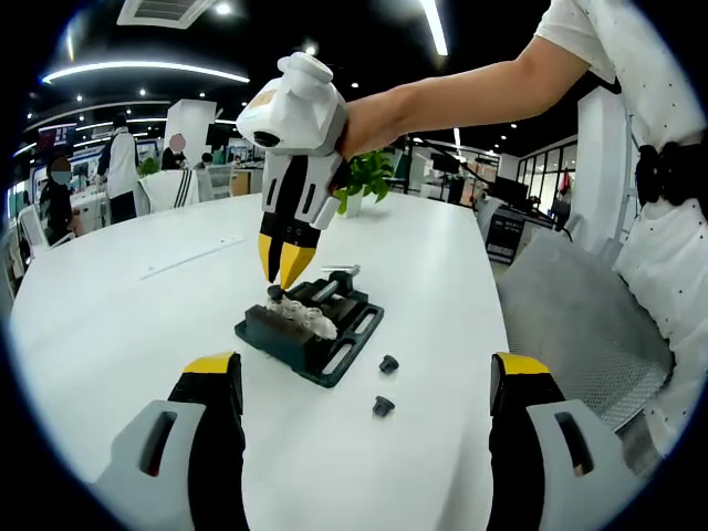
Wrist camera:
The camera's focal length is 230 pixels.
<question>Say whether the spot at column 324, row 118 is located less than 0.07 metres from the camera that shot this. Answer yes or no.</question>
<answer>no</answer>
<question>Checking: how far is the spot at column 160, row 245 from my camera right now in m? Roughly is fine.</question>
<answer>Somewhere near 0.44 metres.</answer>
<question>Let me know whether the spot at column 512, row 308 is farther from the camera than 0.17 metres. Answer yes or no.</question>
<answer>yes</answer>
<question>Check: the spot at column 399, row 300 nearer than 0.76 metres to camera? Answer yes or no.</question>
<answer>yes</answer>
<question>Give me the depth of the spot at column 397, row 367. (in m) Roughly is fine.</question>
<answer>About 0.23 metres.</answer>
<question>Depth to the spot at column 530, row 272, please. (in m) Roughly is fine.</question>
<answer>Close to 0.36 metres.</answer>
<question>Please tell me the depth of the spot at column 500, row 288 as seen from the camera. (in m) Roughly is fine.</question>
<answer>The camera is 0.43 metres from the spot at column 500, row 288.</answer>
